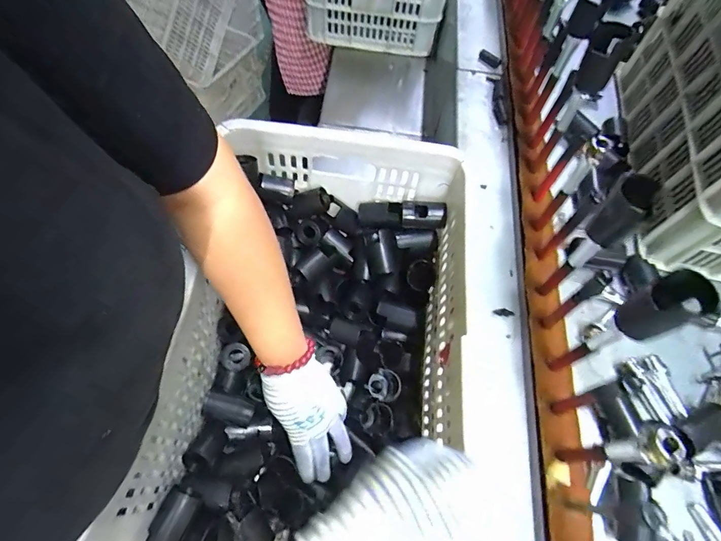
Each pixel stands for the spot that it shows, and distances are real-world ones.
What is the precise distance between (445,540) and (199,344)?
1.154 feet

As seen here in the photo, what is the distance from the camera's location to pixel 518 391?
1.754ft

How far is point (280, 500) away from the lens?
1.732 feet

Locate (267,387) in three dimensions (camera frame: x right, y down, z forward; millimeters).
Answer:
(-112, 141, 484)

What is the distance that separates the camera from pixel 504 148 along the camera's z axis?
2.245ft

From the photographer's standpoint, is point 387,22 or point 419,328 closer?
point 419,328

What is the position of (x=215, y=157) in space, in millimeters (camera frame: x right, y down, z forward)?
(-115, -90, 321)

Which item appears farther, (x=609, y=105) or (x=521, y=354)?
(x=609, y=105)

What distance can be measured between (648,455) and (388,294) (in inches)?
14.62

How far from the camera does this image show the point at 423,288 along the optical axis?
613 mm

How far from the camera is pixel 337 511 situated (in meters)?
0.287

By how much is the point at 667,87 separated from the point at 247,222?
0.642 metres

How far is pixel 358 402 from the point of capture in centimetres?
62.5

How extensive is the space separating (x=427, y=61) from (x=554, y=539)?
0.990 m

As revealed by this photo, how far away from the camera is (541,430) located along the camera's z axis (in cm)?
49.0

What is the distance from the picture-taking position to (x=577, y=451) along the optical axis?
0.427 meters

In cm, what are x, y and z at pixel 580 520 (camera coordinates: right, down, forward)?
(23.1, 26.3, 42.1)

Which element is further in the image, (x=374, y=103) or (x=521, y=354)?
(x=374, y=103)

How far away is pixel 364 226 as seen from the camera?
2.077ft

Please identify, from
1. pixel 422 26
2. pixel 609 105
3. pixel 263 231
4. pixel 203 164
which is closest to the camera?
pixel 203 164

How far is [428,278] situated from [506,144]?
280 millimetres

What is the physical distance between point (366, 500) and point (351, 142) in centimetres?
42.1

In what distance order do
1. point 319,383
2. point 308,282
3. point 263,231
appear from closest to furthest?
point 263,231 → point 319,383 → point 308,282
